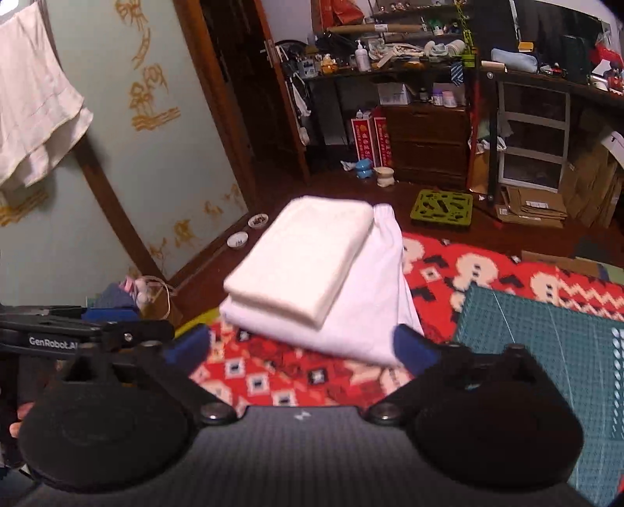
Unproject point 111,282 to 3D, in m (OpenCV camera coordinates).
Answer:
(-0.884, 0.124, 1.132)

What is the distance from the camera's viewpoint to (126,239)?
115.7cm

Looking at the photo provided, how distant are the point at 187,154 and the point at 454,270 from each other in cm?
134.6

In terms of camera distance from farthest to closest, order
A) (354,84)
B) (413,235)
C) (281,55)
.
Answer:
(354,84) → (281,55) → (413,235)

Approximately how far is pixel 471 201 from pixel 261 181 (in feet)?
5.14

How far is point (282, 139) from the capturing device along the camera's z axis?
80.15 inches

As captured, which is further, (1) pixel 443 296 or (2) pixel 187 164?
(2) pixel 187 164

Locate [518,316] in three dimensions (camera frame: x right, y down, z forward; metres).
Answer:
(0.290, 0.082, 0.304)

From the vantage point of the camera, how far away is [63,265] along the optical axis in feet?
3.07

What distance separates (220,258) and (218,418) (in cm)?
154.1

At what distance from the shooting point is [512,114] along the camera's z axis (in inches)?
45.10

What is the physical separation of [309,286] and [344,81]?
1995 millimetres

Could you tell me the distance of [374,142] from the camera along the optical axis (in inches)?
69.51

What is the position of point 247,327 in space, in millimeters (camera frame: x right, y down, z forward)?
(-76, 100, 392)

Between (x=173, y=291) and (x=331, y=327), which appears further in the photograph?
(x=173, y=291)

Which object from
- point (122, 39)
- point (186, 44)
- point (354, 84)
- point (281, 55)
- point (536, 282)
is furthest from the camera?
point (354, 84)

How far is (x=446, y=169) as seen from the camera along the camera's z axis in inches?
56.71

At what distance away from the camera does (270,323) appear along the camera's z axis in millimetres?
374

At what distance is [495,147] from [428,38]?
73.0 cm

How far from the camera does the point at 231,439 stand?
4.7 centimetres

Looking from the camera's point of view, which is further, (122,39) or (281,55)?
(281,55)

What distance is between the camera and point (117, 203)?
3.576 feet

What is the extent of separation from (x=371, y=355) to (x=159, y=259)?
1301 mm
